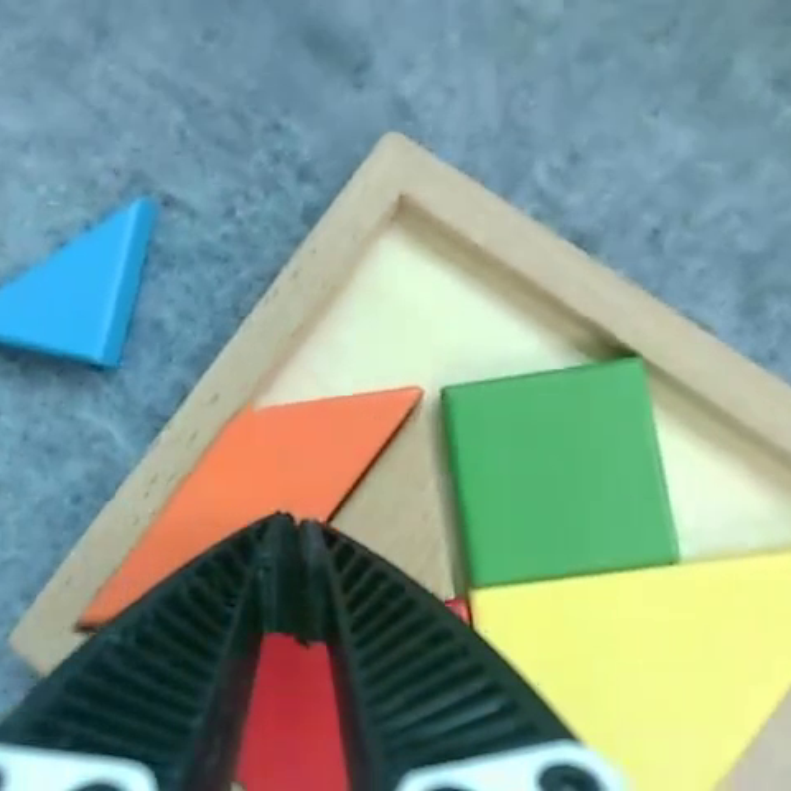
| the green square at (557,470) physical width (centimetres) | 3.5 |
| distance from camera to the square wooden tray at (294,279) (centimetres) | 13.7 |
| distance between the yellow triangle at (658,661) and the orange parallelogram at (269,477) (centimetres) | 7.1 |
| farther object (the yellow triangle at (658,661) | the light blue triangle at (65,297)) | light blue triangle |
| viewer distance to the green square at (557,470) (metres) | 0.126 |
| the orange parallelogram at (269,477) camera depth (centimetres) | 13.3 |
